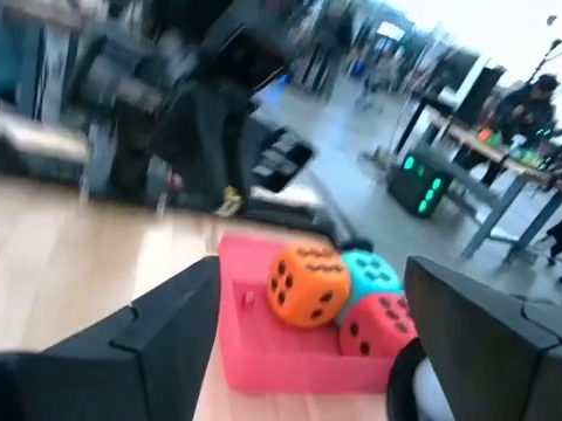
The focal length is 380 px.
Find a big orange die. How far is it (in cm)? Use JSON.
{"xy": [309, 275], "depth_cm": 44.3}
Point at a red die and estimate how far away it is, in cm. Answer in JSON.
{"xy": [376, 329], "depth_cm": 41.8}
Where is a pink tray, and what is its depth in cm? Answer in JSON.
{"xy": [280, 358], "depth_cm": 35.6}
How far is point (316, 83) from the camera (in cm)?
558.0
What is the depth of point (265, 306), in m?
0.487
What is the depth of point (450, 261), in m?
2.960
